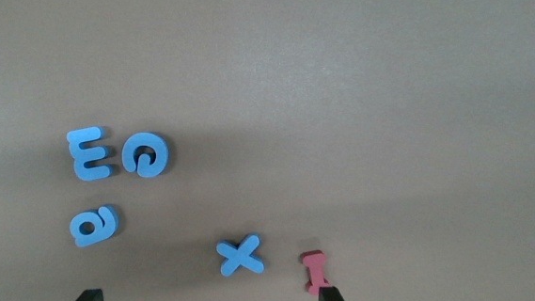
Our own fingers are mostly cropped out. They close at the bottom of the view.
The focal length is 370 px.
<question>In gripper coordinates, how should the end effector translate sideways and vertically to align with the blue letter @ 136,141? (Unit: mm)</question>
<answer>Left: 57 millimetres, up: 63 millimetres</answer>
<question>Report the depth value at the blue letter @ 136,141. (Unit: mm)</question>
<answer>Around 253 millimetres</answer>
